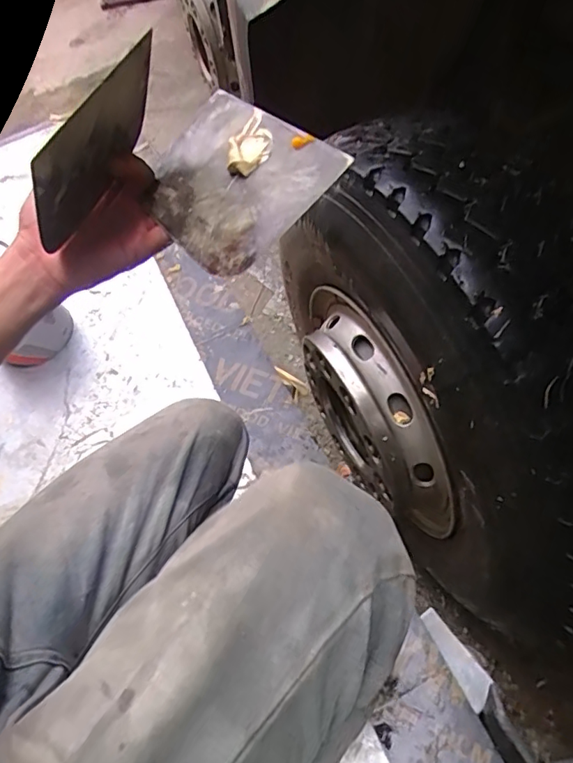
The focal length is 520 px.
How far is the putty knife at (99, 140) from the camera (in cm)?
36.4
